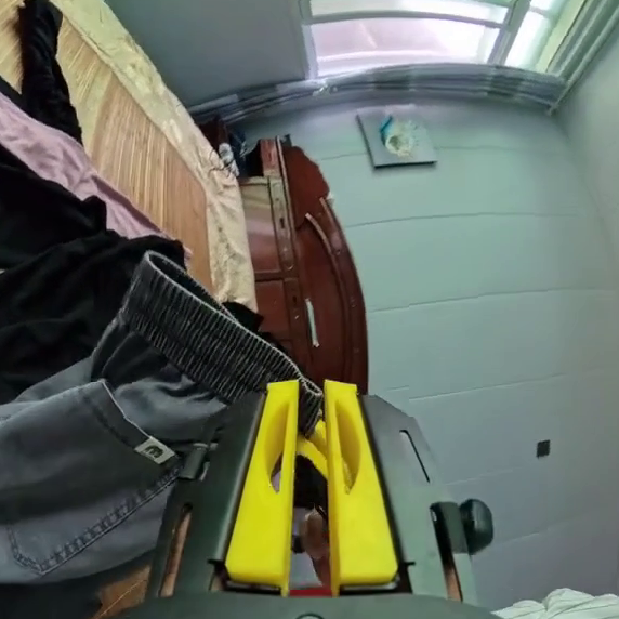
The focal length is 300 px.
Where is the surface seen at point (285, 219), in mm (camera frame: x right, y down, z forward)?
(-175, -670, 2251)

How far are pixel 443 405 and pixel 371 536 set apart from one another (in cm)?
218.0

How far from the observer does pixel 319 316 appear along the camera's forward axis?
2.137m

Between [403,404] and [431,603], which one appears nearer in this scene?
[431,603]

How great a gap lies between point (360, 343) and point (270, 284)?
0.737 meters

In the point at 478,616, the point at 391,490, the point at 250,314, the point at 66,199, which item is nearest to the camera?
the point at 478,616

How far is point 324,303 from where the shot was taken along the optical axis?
7.113ft

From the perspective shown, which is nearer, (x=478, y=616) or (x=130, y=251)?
(x=478, y=616)

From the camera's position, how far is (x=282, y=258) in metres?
2.125

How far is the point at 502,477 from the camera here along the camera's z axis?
66.88 inches

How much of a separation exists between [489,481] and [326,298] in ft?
5.837

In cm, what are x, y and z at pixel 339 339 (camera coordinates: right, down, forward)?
(20.6, 20.0, 210.4)

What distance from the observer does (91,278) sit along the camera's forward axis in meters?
0.584

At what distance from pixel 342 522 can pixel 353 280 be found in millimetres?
2212

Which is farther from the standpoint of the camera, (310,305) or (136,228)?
(310,305)

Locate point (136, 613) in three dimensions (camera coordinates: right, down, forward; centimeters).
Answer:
(-3.5, 5.5, 3.2)

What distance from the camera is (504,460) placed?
173.8cm

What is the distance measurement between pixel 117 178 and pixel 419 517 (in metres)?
1.057

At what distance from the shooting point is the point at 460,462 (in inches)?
70.90

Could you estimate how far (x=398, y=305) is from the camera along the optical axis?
2165 millimetres

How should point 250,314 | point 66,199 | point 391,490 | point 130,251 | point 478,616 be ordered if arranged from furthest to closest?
point 250,314 → point 130,251 → point 66,199 → point 391,490 → point 478,616

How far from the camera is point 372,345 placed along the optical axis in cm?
211.9

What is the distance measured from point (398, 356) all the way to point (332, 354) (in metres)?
0.468
